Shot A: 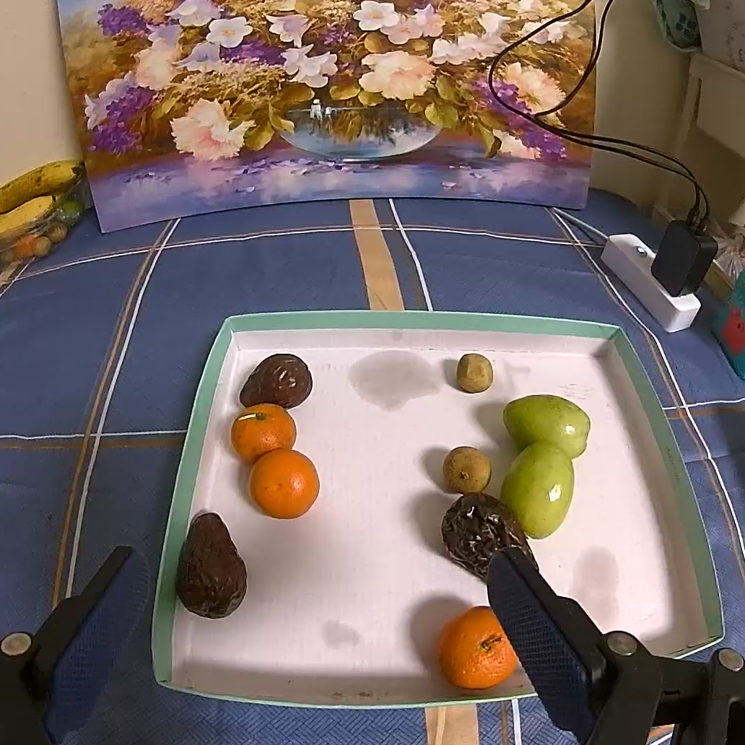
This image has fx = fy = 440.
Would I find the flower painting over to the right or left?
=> left
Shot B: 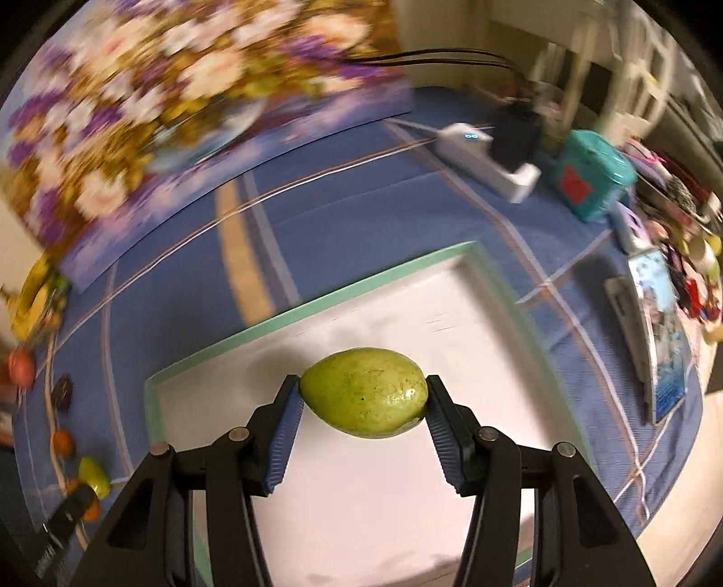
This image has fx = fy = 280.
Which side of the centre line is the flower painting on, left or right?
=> left
